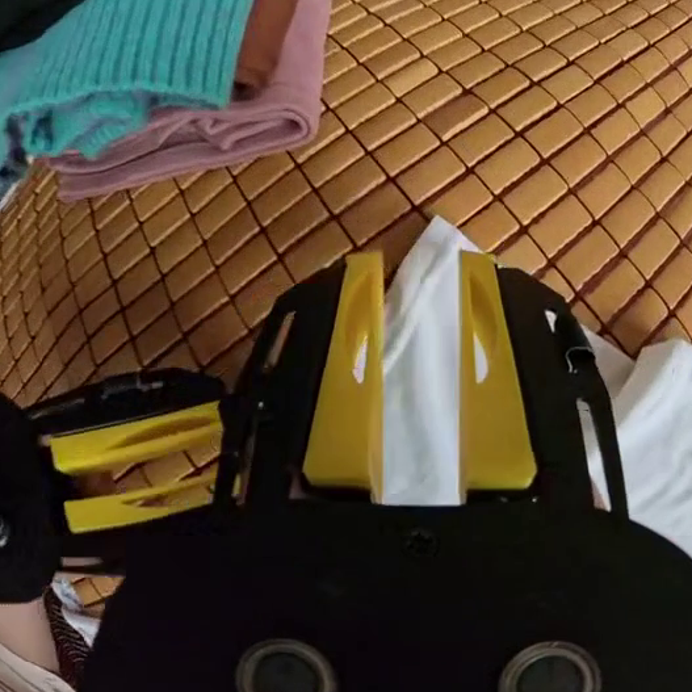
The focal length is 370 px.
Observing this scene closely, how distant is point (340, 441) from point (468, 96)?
20.6 cm

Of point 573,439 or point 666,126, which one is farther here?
point 666,126

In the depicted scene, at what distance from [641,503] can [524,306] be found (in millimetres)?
149

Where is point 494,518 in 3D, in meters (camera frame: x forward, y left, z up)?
(0.052, -0.021, -0.027)

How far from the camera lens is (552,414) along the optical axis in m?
0.066

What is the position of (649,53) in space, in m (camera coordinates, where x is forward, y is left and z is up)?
(0.141, -0.209, 0.197)

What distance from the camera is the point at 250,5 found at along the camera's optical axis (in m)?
0.116

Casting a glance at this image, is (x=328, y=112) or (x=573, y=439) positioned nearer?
(x=573, y=439)

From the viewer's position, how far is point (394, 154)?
18.3 cm

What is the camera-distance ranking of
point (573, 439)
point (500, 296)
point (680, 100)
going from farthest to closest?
point (680, 100) > point (500, 296) > point (573, 439)

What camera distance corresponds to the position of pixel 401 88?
186mm

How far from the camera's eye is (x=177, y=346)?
0.690ft

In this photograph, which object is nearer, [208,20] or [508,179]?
[208,20]

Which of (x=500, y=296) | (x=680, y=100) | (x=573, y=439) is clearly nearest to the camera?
(x=573, y=439)

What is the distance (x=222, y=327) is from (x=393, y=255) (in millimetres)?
101

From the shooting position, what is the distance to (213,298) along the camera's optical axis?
20.6cm

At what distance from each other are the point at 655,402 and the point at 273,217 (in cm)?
22.1

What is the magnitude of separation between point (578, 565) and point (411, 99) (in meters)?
0.228

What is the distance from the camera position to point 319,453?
7.1 centimetres

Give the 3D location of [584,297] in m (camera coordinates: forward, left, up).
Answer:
(0.155, -0.116, 0.019)

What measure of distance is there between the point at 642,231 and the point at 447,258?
111 mm

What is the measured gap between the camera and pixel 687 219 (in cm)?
13.8

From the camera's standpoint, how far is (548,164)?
16.2 cm
